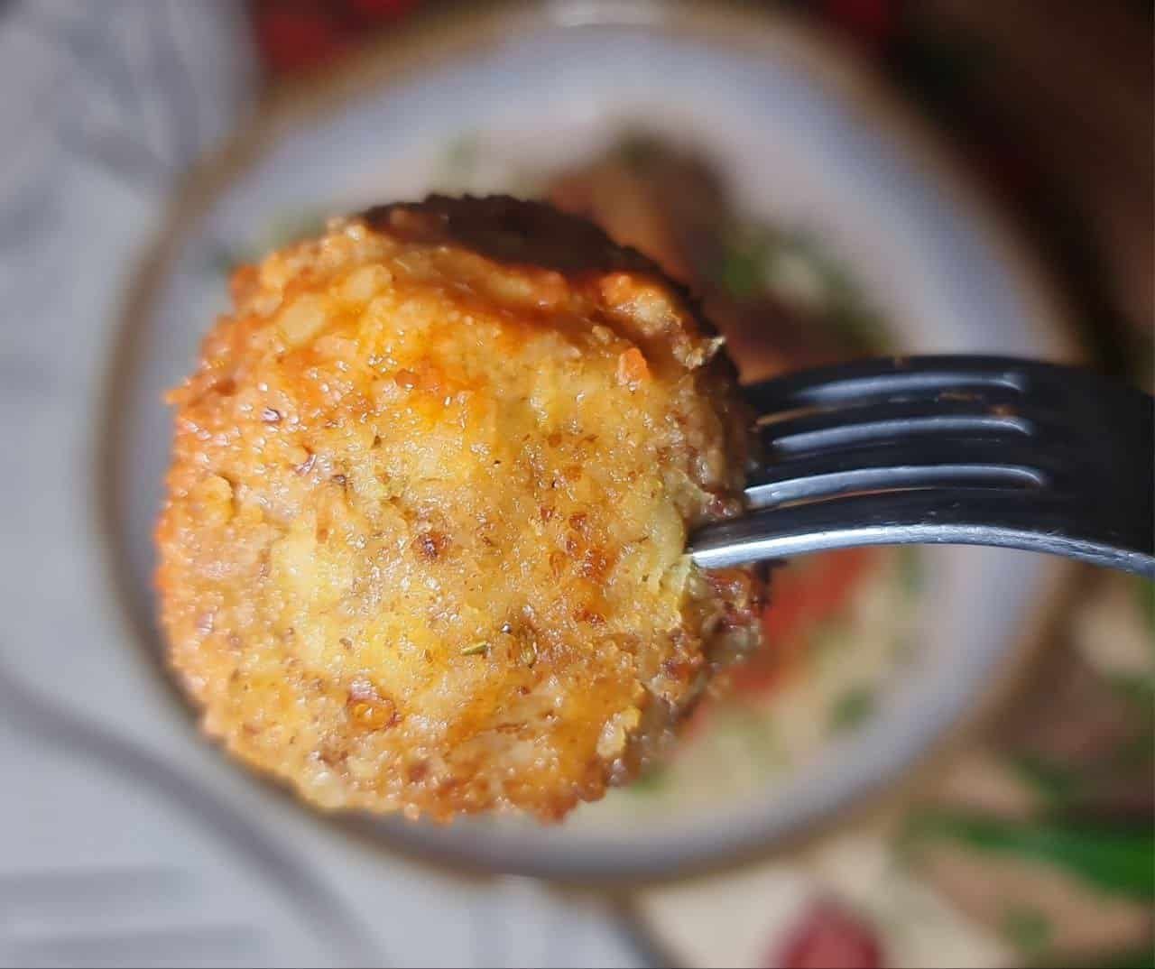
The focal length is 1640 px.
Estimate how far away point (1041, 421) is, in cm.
16.6
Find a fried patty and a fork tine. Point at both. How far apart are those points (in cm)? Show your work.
Fried patty: pixel (453, 511), depth ≈ 14.4 cm
Fork tine: pixel (906, 466), depth ≈ 16.3 cm
Offset across the image ≈ 4.4 cm
Depth offset = 16.3 - 14.4 = 1.9 cm
Distance = √(offset across the image² + depth offset²) = √(4.4² + 1.9²) = 4.8 cm
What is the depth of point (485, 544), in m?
0.14
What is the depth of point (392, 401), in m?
0.14
